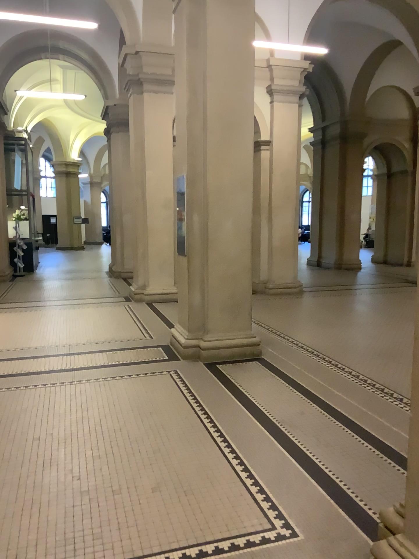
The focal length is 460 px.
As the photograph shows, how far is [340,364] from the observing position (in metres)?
4.86

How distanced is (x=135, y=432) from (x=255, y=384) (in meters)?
1.40

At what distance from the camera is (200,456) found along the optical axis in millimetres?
3020

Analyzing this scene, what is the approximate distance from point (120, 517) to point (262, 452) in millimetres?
1065

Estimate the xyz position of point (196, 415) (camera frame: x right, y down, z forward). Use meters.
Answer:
(-0.10, 1.12, 3.67)

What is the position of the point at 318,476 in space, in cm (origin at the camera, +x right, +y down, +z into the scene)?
(67, 122, 280)

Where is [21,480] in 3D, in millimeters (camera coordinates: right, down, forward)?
(-1109, 1228, 2750)

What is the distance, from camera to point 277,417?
3629 mm

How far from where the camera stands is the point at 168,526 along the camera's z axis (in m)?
2.33

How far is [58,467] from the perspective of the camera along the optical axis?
114 inches

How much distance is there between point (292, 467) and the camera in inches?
114

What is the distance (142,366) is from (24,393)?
46.9 inches

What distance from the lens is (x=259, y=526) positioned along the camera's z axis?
234 cm

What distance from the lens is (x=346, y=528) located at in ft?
7.60

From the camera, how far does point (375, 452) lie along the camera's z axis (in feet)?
10.1
